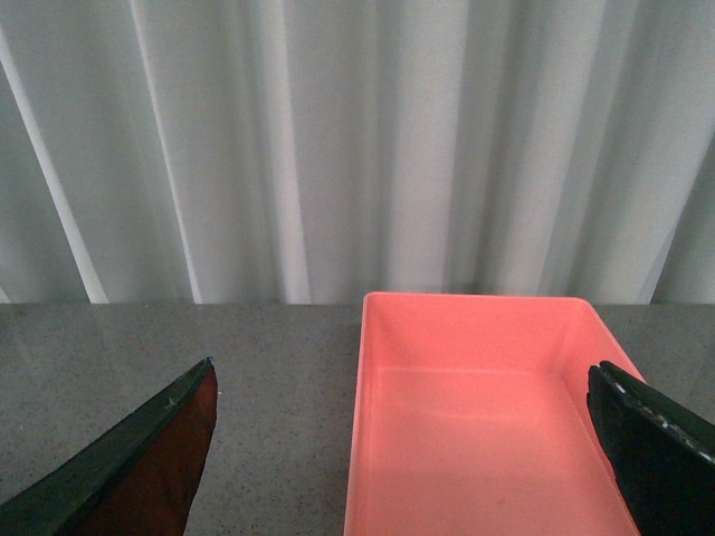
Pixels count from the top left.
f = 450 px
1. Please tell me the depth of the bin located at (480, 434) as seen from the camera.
~0.455 m.
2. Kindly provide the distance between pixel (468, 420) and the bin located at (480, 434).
~0.021 m.
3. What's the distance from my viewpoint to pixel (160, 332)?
~0.610 m.
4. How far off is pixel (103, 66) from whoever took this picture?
~0.524 m.
